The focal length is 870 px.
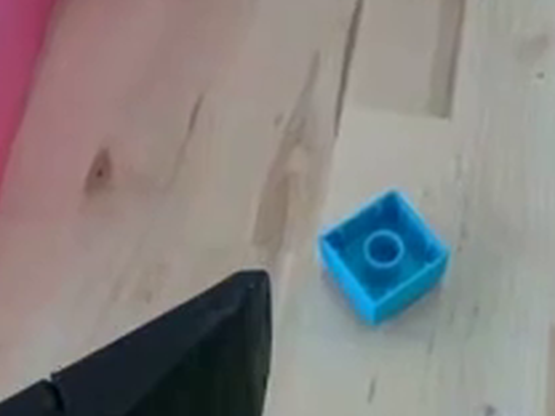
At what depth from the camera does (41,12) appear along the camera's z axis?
1.181ft

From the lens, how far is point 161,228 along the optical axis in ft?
1.074

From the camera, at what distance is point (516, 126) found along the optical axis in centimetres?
33.4

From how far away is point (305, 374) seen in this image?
299mm

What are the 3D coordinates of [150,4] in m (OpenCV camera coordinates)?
(-0.051, -0.085, 0.372)

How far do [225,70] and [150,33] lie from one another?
3.6 cm

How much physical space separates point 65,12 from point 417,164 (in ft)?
0.522

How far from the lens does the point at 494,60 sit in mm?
348

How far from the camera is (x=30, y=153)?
34.5cm

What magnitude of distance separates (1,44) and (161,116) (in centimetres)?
6.1

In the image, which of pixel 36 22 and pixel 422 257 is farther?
pixel 36 22

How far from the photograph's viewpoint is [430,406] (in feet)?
0.951

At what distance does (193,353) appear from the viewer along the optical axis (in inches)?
3.35

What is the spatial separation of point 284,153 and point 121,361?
0.839ft

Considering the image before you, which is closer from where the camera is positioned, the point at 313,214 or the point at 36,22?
the point at 313,214

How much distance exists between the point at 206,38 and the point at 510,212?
0.143 meters

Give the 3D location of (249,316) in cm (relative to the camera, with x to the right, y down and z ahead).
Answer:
(-0.3, 1.2, 9.9)

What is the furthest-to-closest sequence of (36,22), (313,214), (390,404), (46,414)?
(36,22), (313,214), (390,404), (46,414)

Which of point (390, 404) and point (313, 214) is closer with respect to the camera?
point (390, 404)

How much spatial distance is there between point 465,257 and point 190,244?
9.9 cm

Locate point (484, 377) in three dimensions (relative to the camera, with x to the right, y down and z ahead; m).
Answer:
(0.071, 0.058, 0.293)

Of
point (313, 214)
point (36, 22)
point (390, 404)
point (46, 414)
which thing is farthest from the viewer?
point (36, 22)

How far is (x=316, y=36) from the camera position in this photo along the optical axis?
14.16 inches
